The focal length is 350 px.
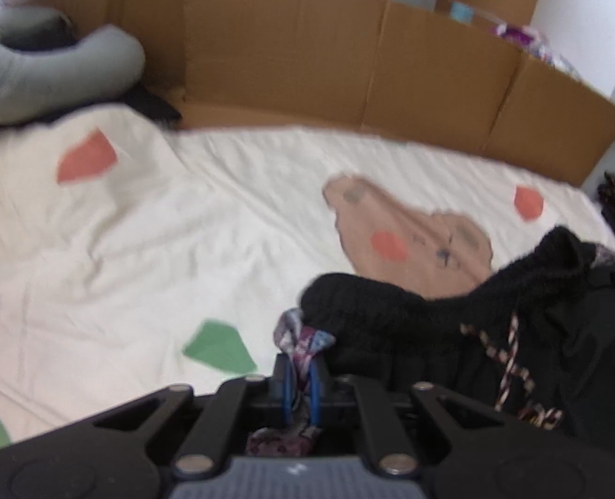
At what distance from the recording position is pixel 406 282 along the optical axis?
31.3 cm

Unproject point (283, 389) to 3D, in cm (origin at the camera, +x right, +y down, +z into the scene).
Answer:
(-0.7, 4.2, 9.9)

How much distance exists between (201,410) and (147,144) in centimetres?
36.4

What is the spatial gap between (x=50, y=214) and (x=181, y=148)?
0.180 m

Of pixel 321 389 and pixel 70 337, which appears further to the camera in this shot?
pixel 70 337

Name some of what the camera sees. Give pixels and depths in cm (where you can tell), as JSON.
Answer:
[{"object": "grey neck pillow", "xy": [33, 72], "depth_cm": 28.1}, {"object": "cream bedsheet", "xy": [160, 241], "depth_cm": 30.3}, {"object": "braided drawstring", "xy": [512, 372]}]

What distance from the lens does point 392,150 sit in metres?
0.471

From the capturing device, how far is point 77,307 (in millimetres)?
238

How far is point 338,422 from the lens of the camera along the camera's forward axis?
0.300 feet

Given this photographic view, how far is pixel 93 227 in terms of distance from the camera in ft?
0.947

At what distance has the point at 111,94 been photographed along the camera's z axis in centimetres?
37.6

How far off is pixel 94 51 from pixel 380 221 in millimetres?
430

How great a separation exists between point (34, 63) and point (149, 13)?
0.219m

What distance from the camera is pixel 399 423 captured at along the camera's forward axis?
0.232 ft

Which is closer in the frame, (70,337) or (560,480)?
(560,480)

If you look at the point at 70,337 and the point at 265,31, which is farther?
the point at 265,31

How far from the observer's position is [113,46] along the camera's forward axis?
37.3 cm

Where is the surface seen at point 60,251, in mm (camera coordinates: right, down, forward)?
(-223, -3, 260)
